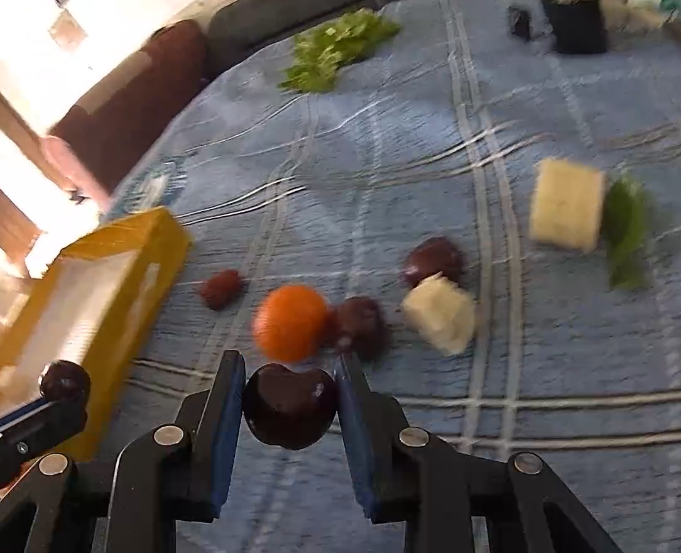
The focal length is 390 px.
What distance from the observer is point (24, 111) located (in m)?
2.214

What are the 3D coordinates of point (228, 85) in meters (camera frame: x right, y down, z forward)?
(-0.175, -0.311, 0.553)

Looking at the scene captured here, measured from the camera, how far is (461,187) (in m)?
0.208

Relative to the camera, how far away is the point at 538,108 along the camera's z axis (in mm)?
213

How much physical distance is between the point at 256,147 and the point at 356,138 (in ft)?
0.390

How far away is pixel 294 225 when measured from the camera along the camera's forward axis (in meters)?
0.252

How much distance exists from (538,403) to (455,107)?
7.27 inches

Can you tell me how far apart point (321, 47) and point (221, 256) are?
1.081 ft

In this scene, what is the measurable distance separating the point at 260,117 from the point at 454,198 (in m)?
0.286

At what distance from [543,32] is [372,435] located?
1.217 ft

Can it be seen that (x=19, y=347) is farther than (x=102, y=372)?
Yes

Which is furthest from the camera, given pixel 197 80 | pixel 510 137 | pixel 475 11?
pixel 197 80

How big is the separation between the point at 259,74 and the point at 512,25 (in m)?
0.388

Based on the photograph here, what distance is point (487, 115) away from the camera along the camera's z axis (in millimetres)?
207

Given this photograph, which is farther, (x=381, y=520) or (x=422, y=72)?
(x=422, y=72)

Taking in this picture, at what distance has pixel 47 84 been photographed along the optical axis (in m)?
1.981

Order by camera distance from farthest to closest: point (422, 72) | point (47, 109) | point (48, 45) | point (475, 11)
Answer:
point (47, 109) > point (48, 45) > point (475, 11) > point (422, 72)

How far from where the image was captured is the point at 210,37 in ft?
4.588

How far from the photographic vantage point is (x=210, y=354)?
214 millimetres

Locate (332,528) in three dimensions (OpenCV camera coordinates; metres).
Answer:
(0.000, 0.096, 0.125)

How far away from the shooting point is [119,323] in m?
0.227

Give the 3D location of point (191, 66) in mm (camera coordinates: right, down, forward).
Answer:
(-653, -962, 1472)

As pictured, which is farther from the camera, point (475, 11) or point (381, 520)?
point (475, 11)
